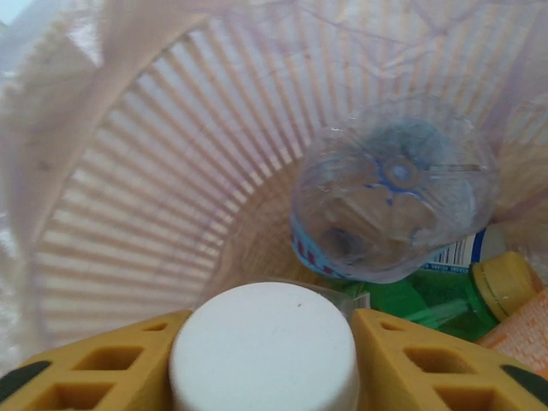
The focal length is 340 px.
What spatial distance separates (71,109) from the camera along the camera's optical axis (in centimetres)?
7.8

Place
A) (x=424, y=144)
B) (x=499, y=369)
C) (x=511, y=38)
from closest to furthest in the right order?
(x=499, y=369) → (x=511, y=38) → (x=424, y=144)

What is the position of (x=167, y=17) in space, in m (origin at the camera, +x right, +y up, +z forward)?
(-0.024, 0.043, 0.078)

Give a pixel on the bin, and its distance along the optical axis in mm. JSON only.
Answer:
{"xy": [171, 171], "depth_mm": 111}

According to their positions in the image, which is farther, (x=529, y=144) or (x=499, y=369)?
(x=529, y=144)

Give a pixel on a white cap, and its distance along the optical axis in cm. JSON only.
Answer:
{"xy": [265, 347], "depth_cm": 6.6}

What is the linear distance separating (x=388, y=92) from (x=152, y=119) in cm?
7.3

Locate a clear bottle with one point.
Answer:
(394,196)

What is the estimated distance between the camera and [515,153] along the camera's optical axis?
130 mm

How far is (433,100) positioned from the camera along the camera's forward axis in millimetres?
107

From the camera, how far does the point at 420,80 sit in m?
0.10

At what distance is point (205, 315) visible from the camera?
0.239ft

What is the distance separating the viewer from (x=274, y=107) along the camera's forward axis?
11.1 cm

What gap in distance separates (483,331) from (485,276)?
0.91 inches

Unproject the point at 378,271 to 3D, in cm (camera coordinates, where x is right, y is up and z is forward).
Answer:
(3.9, -2.5, 12.3)

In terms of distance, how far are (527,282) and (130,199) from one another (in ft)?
0.51

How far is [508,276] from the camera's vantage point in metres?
0.14

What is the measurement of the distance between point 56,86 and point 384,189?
0.10 m

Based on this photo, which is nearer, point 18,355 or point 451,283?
point 18,355

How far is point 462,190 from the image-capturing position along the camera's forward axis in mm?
115
